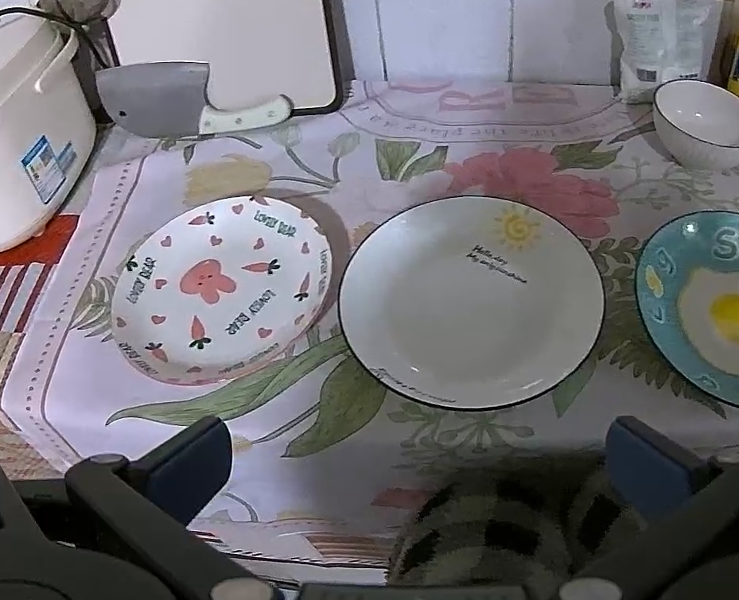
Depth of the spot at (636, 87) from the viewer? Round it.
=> The camera is 59 cm from the spot at (636, 87).
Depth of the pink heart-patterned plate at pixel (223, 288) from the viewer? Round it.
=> The camera is 51 cm from the pink heart-patterned plate at pixel (223, 288).
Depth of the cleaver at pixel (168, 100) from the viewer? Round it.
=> The camera is 65 cm from the cleaver at pixel (168, 100).
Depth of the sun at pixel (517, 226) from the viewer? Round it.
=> The camera is 50 cm from the sun at pixel (517, 226).
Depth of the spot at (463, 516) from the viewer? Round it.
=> The camera is 38 cm from the spot at (463, 516).
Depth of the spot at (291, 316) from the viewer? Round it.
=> The camera is 48 cm from the spot at (291, 316).
